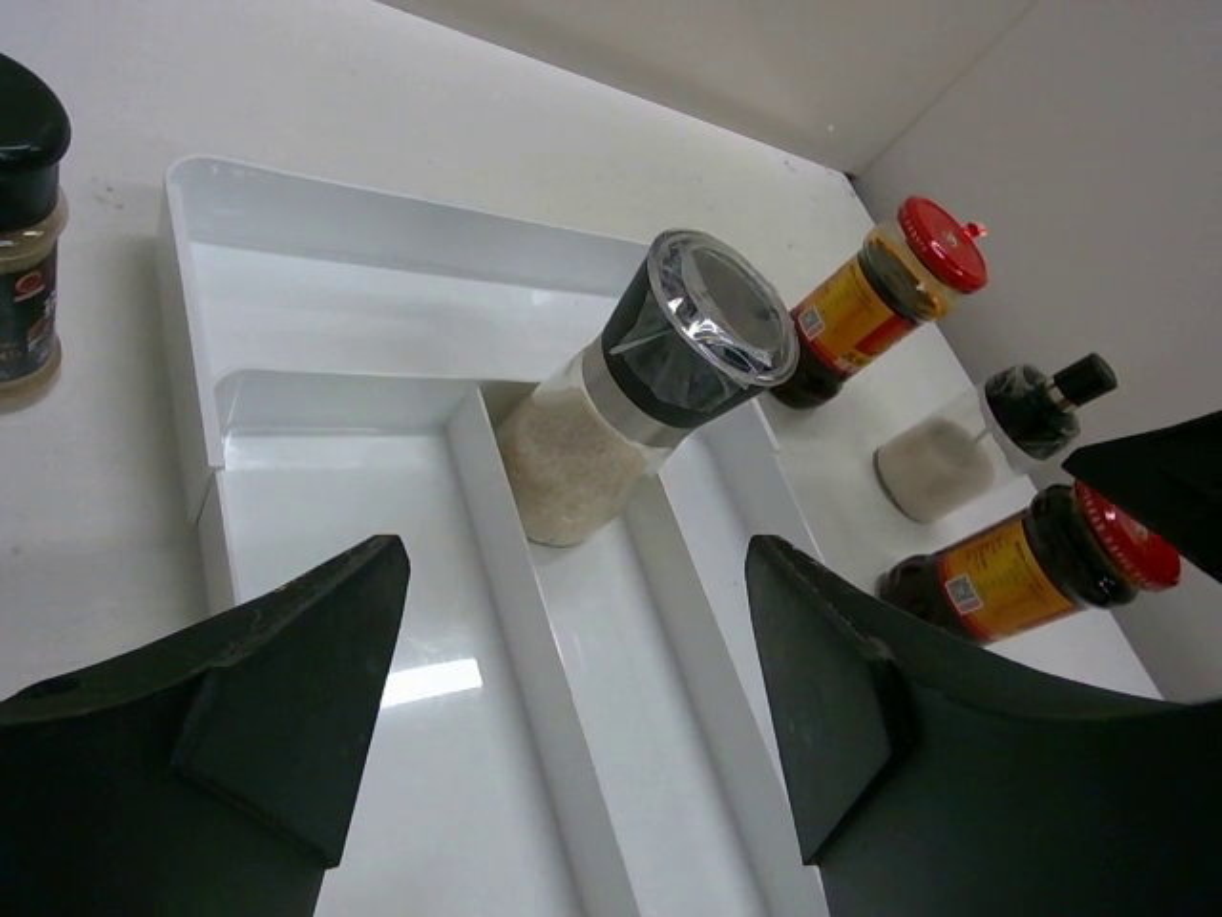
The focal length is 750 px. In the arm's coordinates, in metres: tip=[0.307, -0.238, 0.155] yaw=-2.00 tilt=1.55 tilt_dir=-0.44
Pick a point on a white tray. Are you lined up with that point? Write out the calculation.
White tray: at (575, 749)
Spot straight below the gripper: (354, 742)
Offset right in the image ≈ 0.069 m
Offset up in the image ≈ 0.003 m
Image right, in the arm's axes = (cos(yaw), sin(yaw)) = (cos(-2.00), sin(-2.00)) = (-0.416, -0.909)
Image up, in the arm's axes = (-sin(yaw), cos(yaw)) = (0.909, -0.416)
Move = offset right × image right + offset up × image up = 0.069 × (-0.416, -0.909) + 0.003 × (0.909, -0.416) = (-0.026, -0.064) m
Target = tip + move = (0.307, -0.238) + (-0.026, -0.064) = (0.281, -0.302) m
Length of the move = √((-0.026)² + (-0.064)²) = 0.069 m
Lined up (within 0.02 m)? 0.069 ≥ 0.02, so no
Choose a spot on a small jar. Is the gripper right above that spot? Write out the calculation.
Small jar: at (919, 262)
Spot straight below the gripper: (354, 742)
Offset right in the image ≈ 0.216 m
Offset up in the image ≈ 0.257 m
Image right, in the arm's axes = (cos(yaw), sin(yaw)) = (cos(-2.00), sin(-2.00)) = (-0.416, -0.909)
Image up, in the arm's axes = (-sin(yaw), cos(yaw)) = (0.909, -0.416)
Move = offset right × image right + offset up × image up = 0.216 × (-0.416, -0.909) + 0.257 × (0.909, -0.416) = (0.144, -0.303) m
Target = tip + move = (0.307, -0.238) + (0.144, -0.303) = (0.451, -0.541) m
Length of the move = √(0.144² + (-0.303)²) = 0.335 m
Lined up (within 0.02 m)? 0.335 ≥ 0.02, so no
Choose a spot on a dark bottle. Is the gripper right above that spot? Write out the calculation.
Dark bottle: at (1066, 554)
Spot straight below the gripper: (354, 742)
Offset right in the image ≈ 0.288 m
Offset up in the image ≈ 0.108 m
Image right, in the arm's axes = (cos(yaw), sin(yaw)) = (cos(-2.00), sin(-2.00)) = (-0.416, -0.909)
Image up, in the arm's axes = (-sin(yaw), cos(yaw)) = (0.909, -0.416)
Move = offset right × image right + offset up × image up = 0.288 × (-0.416, -0.909) + 0.108 × (0.909, -0.416) = (-0.022, -0.307) m
Target = tip + move = (0.307, -0.238) + (-0.022, -0.307) = (0.285, -0.545) m
Length of the move = √((-0.022)² + (-0.307)²) = 0.308 m
Lined up (within 0.02 m)? 0.308 ≥ 0.02, so no
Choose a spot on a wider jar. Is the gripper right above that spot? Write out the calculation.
Wider jar: at (35, 132)
Spot straight below the gripper: (354, 742)
Offset right in the image ≈ -0.130 m
Offset up in the image ≈ 0.092 m
Image right, in the arm's axes = (cos(yaw), sin(yaw)) = (cos(-2.00), sin(-2.00)) = (-0.416, -0.909)
Image up, in the arm's axes = (-sin(yaw), cos(yaw)) = (0.909, -0.416)
Move = offset right × image right + offset up × image up = -0.130 × (-0.416, -0.909) + 0.092 × (0.909, -0.416) = (0.138, 0.080) m
Target = tip + move = (0.307, -0.238) + (0.138, 0.080) = (0.445, -0.158) m
Length of the move = √(0.138² + 0.080²) = 0.160 m
Lined up (within 0.02 m)? 0.160 ≥ 0.02, so no
